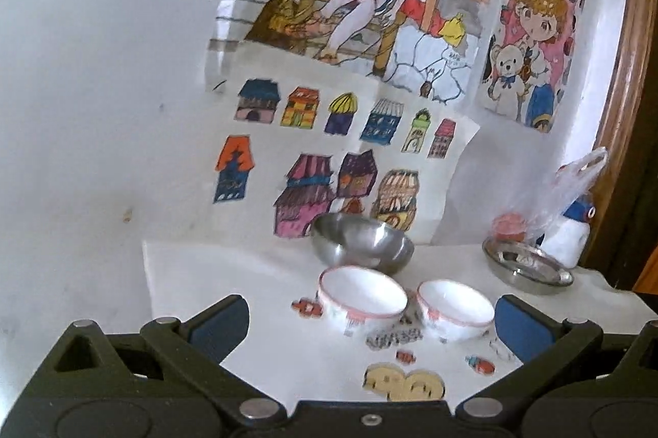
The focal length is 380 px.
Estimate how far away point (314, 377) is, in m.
0.29
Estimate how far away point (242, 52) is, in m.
0.37
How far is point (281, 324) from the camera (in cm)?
33.9
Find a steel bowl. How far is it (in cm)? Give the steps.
Pixel: (355, 233)
Edge pixels: (310, 235), (413, 251)
Size in the image = √((413 - 310)² + (251 - 235)²) = 104 px
Actual size ≈ 12.7 cm
Depth = focal length · actual size / size in the image = 380 · 12.7 / 104 = 46.4 cm
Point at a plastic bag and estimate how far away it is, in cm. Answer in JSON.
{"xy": [541, 206], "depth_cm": 63.8}
